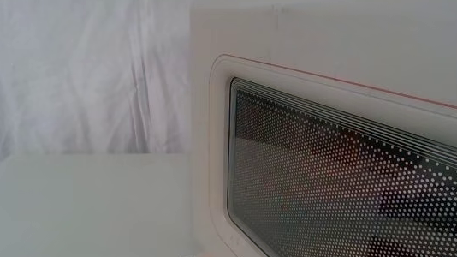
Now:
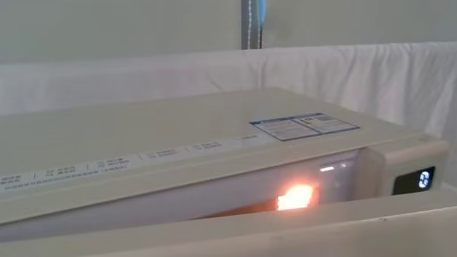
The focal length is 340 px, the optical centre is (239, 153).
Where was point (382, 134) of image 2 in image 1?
out of view
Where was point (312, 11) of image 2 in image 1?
out of view
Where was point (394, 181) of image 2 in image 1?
out of view
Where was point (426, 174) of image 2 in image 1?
out of view
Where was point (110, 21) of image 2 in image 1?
out of view
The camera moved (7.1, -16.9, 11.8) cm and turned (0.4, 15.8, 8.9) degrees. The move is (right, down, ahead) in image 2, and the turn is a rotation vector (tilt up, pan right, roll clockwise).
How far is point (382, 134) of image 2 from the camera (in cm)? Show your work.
In image 1: out of view, so can't triangulate
Estimated depth ≈ 31.5 cm
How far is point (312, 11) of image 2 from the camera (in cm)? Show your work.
In image 1: out of view, so can't triangulate
Estimated depth ≈ 88.0 cm
